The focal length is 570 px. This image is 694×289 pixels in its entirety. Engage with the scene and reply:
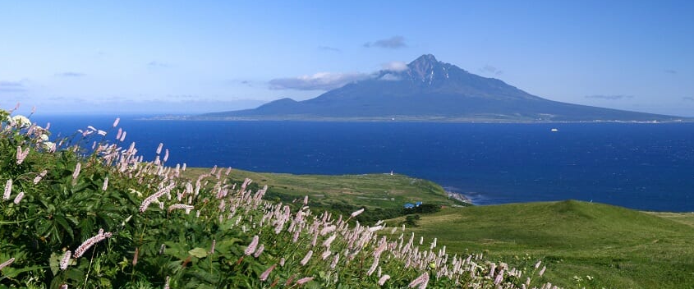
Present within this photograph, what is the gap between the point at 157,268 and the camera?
437cm

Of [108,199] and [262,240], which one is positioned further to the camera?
[262,240]

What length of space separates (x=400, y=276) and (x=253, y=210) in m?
2.12

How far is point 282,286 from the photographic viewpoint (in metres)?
4.61

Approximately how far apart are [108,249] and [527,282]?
5.74 metres

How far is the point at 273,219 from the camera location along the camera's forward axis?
26.4 feet

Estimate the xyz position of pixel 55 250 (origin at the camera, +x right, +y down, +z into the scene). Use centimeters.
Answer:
(-226, 83, 464)

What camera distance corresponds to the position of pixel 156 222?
5.36 metres

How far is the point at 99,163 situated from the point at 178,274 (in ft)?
12.1

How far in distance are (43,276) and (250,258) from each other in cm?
153

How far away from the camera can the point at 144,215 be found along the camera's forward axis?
17.2 feet

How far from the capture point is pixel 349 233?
782cm

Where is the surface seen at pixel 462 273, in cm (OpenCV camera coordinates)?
(167, 185, 810)

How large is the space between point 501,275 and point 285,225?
294 centimetres

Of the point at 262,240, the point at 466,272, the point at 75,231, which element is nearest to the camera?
the point at 75,231

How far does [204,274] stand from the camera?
411cm

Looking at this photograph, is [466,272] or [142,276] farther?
[466,272]

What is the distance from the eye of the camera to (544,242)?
39662 millimetres

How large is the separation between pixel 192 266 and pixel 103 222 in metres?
0.93

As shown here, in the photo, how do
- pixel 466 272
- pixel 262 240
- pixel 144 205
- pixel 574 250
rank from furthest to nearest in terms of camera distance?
pixel 574 250 → pixel 466 272 → pixel 262 240 → pixel 144 205

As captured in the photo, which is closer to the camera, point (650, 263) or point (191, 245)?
point (191, 245)

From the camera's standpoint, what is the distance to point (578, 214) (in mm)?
48056

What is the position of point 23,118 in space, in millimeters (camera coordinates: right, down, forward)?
(-4267, -349, 7854)
